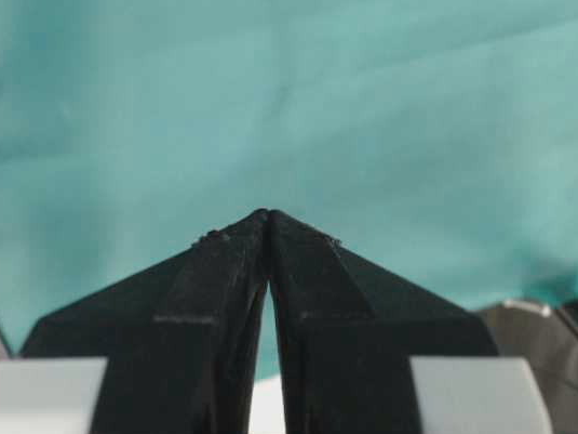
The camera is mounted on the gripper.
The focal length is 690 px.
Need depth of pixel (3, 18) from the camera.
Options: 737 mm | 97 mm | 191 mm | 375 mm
375 mm
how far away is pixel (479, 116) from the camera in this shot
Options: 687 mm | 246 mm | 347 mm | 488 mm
488 mm
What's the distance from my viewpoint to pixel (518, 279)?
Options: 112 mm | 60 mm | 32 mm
112 mm
